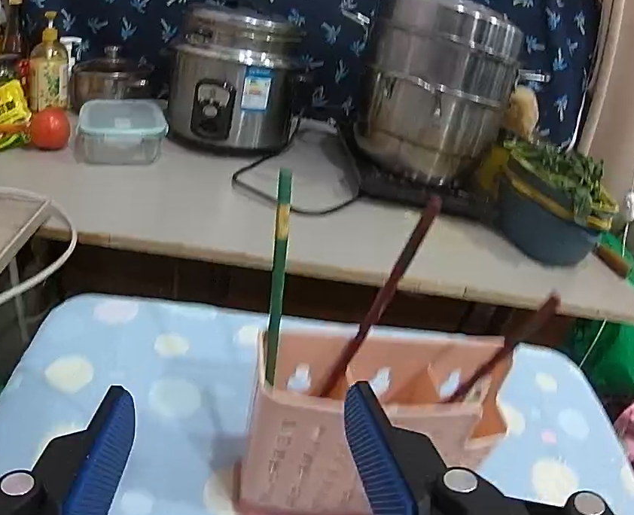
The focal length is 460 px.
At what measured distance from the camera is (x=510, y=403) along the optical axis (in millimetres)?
481

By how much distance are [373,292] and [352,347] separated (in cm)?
37.7

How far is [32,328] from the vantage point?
600 millimetres

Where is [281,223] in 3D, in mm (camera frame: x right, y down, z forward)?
(-20, -20, 267)

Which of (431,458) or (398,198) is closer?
(431,458)

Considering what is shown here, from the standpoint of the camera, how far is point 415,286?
0.608 meters

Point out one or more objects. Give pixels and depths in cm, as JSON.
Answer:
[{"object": "green chopstick", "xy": [278, 272], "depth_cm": 27.2}, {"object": "counter", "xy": [160, 211], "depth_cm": 60.1}, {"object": "steamer pot", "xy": [443, 82], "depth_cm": 69.0}, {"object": "pink utensil holder", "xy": [311, 445], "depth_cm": 26.2}, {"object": "rice cooker", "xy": [236, 90], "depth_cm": 73.8}]

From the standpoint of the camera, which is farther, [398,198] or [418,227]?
[398,198]

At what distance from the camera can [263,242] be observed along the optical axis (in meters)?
0.590

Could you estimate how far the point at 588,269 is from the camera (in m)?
0.808

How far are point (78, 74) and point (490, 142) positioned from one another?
0.828m

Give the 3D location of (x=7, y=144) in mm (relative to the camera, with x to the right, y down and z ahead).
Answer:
(-531, -207, 661)

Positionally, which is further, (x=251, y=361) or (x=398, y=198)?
(x=398, y=198)

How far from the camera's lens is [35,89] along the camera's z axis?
756 millimetres

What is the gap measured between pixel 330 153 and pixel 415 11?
1.232 feet

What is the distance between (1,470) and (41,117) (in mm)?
619

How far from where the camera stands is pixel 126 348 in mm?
429

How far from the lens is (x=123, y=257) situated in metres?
0.586
